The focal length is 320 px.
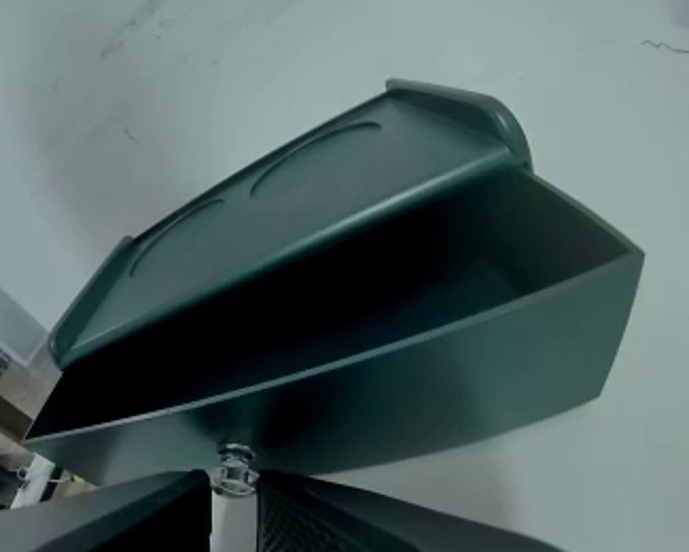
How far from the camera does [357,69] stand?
375 mm

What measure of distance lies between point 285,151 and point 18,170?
0.515 m

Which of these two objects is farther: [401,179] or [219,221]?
[219,221]

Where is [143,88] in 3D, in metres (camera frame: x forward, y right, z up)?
(0.342, -0.242, 0.260)

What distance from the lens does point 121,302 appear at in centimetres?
14.5

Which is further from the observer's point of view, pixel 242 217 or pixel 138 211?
pixel 138 211

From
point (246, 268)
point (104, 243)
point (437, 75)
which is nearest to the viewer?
point (246, 268)

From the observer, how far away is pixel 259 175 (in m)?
0.198

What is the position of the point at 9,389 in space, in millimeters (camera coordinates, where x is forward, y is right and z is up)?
(2284, -3890, -1279)

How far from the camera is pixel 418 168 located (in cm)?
13.0

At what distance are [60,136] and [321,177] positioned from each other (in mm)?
474

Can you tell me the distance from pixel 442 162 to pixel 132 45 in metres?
0.423

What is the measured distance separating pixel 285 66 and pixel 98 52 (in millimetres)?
247

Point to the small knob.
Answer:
(234,468)

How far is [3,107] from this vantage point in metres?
0.292

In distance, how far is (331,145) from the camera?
180 millimetres

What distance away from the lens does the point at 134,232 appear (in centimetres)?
45.3

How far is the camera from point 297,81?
375mm
